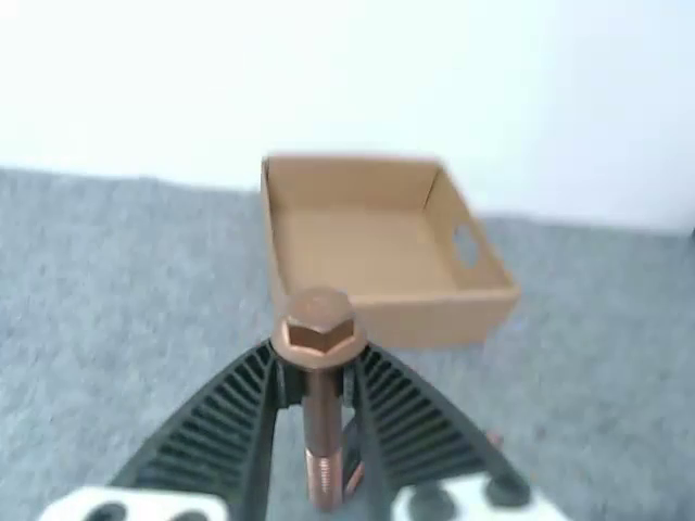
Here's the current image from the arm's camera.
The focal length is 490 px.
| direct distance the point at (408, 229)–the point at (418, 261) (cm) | 4.7 |
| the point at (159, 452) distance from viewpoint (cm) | 8.6 |
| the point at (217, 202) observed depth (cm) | 50.6 |
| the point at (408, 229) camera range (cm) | 53.2 |
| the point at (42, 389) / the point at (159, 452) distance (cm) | 30.8 |
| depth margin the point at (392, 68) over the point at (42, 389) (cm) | 12.9 |
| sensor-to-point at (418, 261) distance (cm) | 50.0 |
